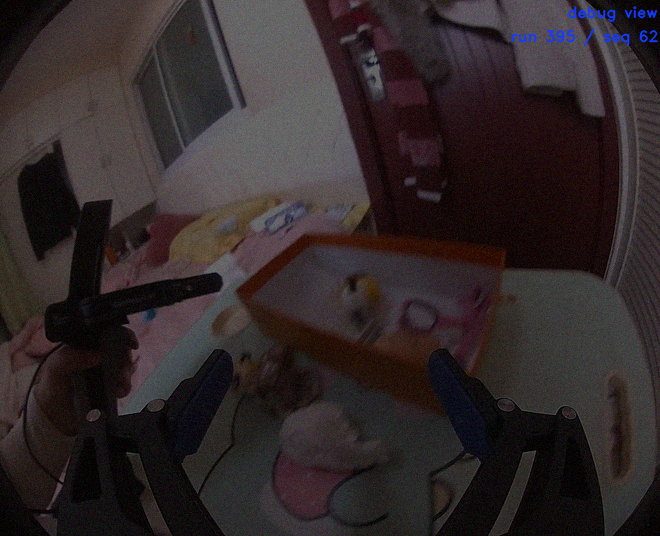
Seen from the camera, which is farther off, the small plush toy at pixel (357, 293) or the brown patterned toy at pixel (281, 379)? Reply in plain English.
It would be the small plush toy.

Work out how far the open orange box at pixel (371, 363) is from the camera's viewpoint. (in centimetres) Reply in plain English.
Roughly 15.9 cm.

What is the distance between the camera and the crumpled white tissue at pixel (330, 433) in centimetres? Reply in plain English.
The depth is 14.3 cm.

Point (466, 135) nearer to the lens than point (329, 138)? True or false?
true

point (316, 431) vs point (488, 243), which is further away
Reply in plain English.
Point (488, 243) is farther.

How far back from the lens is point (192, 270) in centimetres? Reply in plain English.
The camera is 85.5 cm from point (192, 270).

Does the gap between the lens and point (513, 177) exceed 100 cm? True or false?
false

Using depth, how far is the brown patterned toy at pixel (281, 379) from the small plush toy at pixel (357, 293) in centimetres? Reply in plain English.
Somewhere around 10.2 cm.

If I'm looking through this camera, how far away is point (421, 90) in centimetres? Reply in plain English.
About 44.4 cm.

